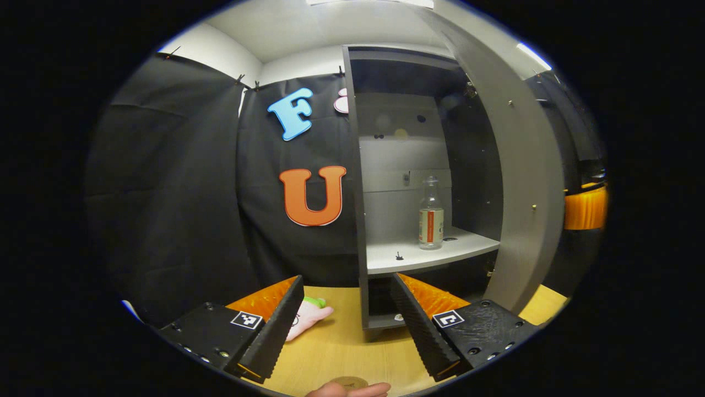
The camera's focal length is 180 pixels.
<question>Determine whether the orange-striped label at (429, 215) is positioned at a distance of less than 8 inches from the camera.</question>
<answer>No.</answer>
<question>what is distance of the surface at (286, 276) to the camera</question>
<answer>The camera is 30.3 inches from the surface at (286, 276).</answer>
<question>Depth of the surface at (367, 319) from the viewer?</question>
<answer>The camera is 12.6 inches from the surface at (367, 319).</answer>
<question>Of the grey cabinet at (405, 160) and the pale shelf at (423, 256), which lies nearer to the camera?</question>
<answer>That would be the pale shelf.</answer>
<question>Is the surface at (422, 102) out past 10 inches from the camera?</question>
<answer>Yes.</answer>
<question>If I'm looking through this camera, how far away is the surface at (246, 249)?</question>
<answer>Roughly 28.3 inches.</answer>
<question>Tell me how far into the scene the surface at (298, 92) sits, measured from the camera.</question>
<answer>Roughly 31.4 inches from the viewpoint.</answer>
<question>Give an estimate of the distance between the pale shelf at (423, 256) and the surface at (466, 276).</question>
<answer>~10.4 inches</answer>
